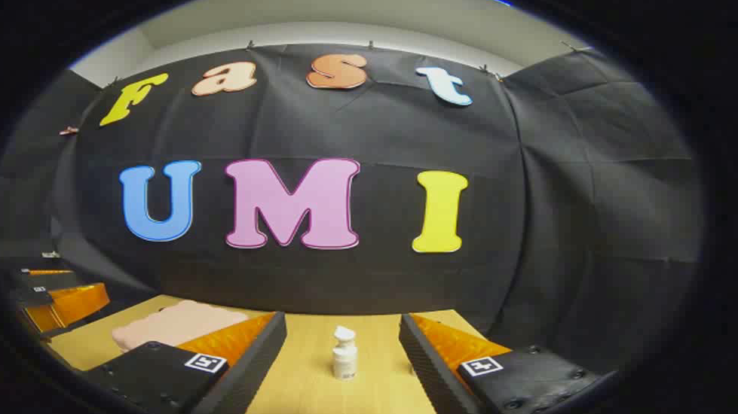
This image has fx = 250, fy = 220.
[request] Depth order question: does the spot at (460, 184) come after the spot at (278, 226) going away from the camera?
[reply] yes
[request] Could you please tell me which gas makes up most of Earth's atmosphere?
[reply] Nitrogen gas
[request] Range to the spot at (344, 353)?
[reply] around 13.3 inches
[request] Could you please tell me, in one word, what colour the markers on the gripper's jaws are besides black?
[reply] White
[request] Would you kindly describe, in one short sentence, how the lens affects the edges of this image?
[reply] The wide-angle lens curves the scene and leaves dark, rounded edges around it.
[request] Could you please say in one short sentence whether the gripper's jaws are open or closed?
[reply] The gripper's jaws are open, with a gap between them.
